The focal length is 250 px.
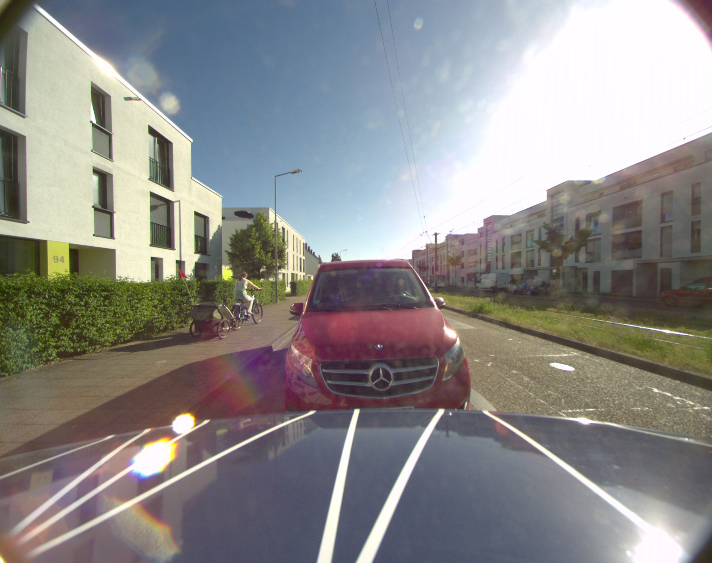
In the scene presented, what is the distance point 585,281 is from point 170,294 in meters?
38.3

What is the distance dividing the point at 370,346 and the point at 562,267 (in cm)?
3266

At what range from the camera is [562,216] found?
1264 inches

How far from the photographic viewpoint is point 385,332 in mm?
2603

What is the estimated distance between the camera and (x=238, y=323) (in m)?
7.27

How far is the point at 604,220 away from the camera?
83.2 feet

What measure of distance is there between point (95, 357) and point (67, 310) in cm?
132

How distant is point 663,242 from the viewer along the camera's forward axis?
20609 millimetres

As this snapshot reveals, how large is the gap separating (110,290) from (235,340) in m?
2.80

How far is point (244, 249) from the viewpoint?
16.1m

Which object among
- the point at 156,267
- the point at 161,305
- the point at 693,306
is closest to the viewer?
the point at 161,305

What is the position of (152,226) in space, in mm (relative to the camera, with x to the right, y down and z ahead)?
(-9176, -2566, 11217)

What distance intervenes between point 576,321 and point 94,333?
48.5 ft

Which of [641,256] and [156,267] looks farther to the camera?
[641,256]

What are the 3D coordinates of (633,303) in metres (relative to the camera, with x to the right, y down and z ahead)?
(18.34, 1.30, 16.63)

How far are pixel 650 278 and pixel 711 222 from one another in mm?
4821

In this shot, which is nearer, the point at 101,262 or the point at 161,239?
the point at 101,262

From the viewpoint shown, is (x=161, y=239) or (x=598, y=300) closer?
(x=161, y=239)

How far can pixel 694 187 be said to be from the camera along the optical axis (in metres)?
18.7

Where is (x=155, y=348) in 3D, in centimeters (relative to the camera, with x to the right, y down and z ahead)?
(-476, 150, 590)

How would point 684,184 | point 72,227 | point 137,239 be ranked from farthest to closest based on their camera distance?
point 684,184
point 137,239
point 72,227

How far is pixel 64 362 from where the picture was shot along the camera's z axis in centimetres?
476

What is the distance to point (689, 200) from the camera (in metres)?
18.9
